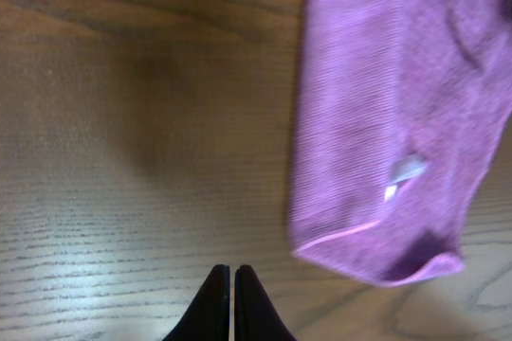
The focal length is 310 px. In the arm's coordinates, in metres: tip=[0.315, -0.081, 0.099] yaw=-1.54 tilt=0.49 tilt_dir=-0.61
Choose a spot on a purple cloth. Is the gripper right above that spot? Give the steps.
Purple cloth: pixel (414, 80)
Where the gripper would land: (178, 210)
Gap right in the picture ~ 0.180 m
Gap up in the picture ~ 0.094 m
Picture right, in the arm's axes = (cos(yaw), sin(yaw)) = (cos(-1.54), sin(-1.54)) = (0.031, -1.000)
Picture up, in the arm's axes = (-sin(yaw), cos(yaw)) = (1.000, 0.031)
Move = gap right * picture right + gap up * picture up = 0.180 * (0.031, -1.000) + 0.094 * (1.000, 0.031) = (0.100, -0.177) m
New position = tip + move = (0.315, -0.081) + (0.100, -0.177) = (0.415, -0.258) m
Distance to move = sqrt(0.100**2 + (-0.177)**2) = 0.203 m
Lined up (within 0.02 m)? 0.203 >= 0.02, so no
